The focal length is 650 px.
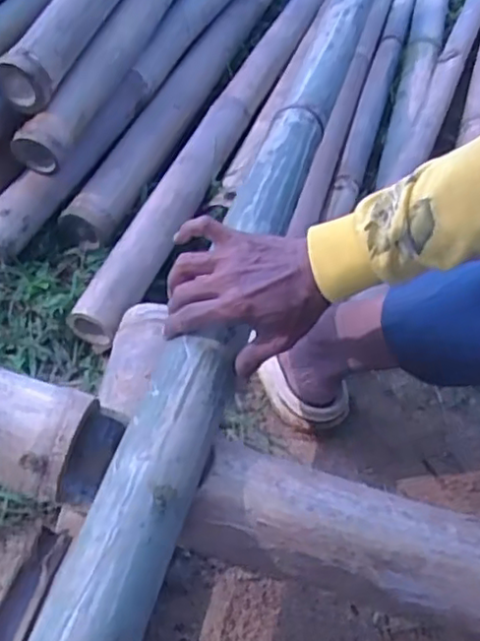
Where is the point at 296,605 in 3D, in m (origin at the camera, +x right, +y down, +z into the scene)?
(0.053, 0.271, 0.648)

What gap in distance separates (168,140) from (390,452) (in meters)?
0.588

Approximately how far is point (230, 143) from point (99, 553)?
0.704m

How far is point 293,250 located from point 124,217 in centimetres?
42.7

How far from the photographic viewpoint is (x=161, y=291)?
869 millimetres

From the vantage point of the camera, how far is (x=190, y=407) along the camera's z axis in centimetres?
50.9

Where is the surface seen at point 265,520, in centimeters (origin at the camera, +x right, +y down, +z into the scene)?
(1.9, 15.8, 53.2)

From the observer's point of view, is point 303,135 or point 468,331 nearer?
point 468,331

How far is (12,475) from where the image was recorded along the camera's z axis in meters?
0.520

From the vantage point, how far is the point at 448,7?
1265 millimetres

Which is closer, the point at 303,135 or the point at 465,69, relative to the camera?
the point at 303,135

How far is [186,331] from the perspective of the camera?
0.550 m

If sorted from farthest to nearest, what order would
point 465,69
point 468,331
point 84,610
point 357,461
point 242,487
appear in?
point 465,69 > point 357,461 > point 468,331 > point 242,487 > point 84,610

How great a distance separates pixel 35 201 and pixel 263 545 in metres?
0.570

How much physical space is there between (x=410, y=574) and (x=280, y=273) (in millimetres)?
261

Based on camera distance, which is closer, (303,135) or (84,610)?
(84,610)

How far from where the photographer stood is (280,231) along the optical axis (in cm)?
68.9

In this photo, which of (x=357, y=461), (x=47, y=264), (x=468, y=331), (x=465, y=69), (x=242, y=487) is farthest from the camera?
(x=465, y=69)

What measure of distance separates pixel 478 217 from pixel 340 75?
537mm

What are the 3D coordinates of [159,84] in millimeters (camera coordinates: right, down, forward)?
(-129, -382, 1028)

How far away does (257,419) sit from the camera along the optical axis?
2.532ft

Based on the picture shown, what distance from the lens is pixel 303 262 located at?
1.758ft

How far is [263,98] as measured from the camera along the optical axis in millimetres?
1051
